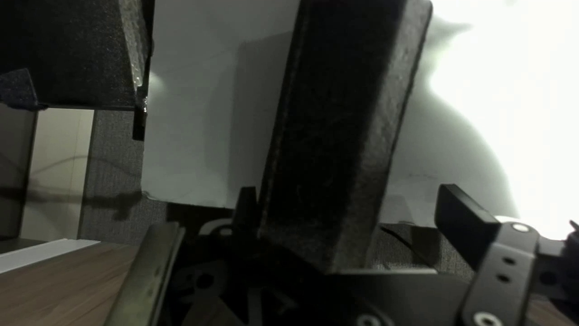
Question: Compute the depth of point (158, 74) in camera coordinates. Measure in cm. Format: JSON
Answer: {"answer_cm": 19.6}

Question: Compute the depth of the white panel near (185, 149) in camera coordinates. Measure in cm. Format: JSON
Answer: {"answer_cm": 19.2}

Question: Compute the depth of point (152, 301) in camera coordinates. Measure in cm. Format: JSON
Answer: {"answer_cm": 8.2}

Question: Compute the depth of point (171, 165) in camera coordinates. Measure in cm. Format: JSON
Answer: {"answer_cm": 19.3}

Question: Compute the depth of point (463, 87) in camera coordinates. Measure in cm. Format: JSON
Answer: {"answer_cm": 17.9}

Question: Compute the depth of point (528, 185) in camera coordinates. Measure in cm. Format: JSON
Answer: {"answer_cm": 17.4}

